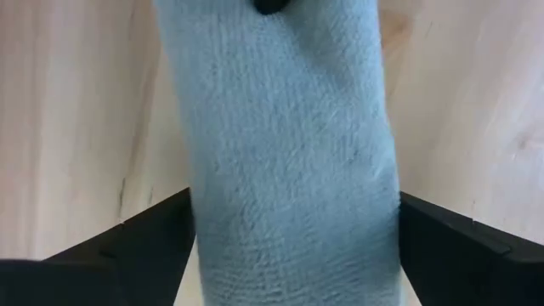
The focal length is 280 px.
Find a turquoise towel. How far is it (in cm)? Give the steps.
Location: (278, 73)
Edges: (191, 163), (392, 138)
Size in the image = sqrt((392 - 191)^2 + (163 - 138)^2) = 203 px
Real size: about 6.4 cm
Distance = focal length * real size / size in the image = 280 * 6.4 / 203 = 8.8 cm
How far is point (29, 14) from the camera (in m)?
0.10
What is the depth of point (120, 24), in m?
0.10
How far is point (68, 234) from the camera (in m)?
0.12
